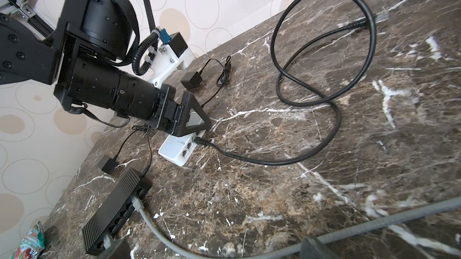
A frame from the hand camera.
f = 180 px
Q: Quick one: lateral offset from the jaws to the loose plug in cm?
A: Right by 25.0 cm.
Q: How far off is the black switch from the hand's fingertips in cm?
A: Approximately 29.1 cm.
Q: Is the loose plug beyond where the jaws end up after a 10 cm advance along their pointing direction? Yes or no?
A: Yes.
Q: How should the TCP move vertically in its camera image, up or down, to point straight at the loose plug?
A: Up.
